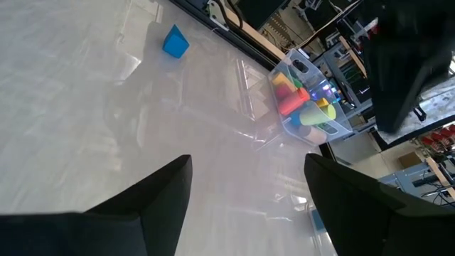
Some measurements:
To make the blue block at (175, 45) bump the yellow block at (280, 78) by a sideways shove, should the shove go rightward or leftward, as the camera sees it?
rightward

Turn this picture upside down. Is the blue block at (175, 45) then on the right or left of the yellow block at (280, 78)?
right

